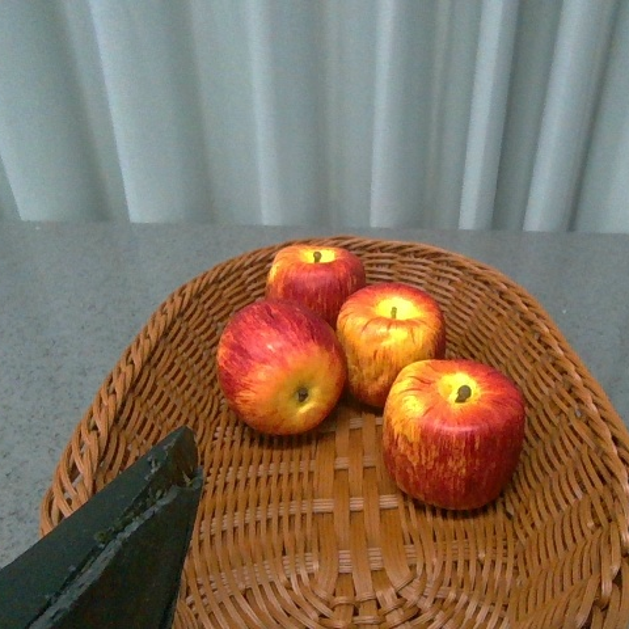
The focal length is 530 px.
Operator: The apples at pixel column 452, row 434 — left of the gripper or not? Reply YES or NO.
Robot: NO
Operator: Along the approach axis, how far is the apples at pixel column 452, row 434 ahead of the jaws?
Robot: The apples at pixel column 452, row 434 is 9.7 cm ahead.
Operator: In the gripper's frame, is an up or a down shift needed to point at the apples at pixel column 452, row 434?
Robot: You'd move down.
